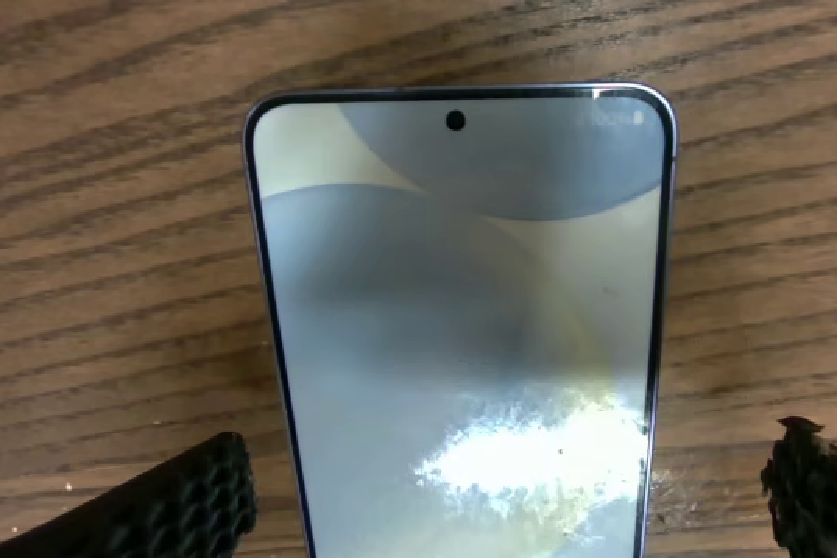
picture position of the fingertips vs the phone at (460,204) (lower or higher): Lower.
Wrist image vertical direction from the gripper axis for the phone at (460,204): Up.
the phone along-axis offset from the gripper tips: 0.7 inches.
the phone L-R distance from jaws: Left: 0.2 inches.
